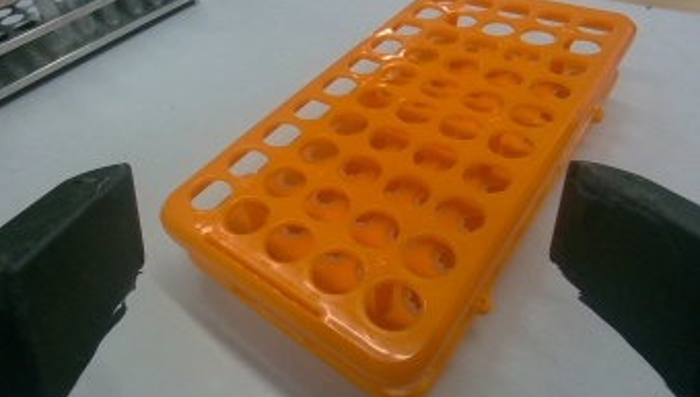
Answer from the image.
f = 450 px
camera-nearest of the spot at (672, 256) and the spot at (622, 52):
the spot at (672, 256)
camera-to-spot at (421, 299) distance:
5.8 in
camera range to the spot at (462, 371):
7.1 in
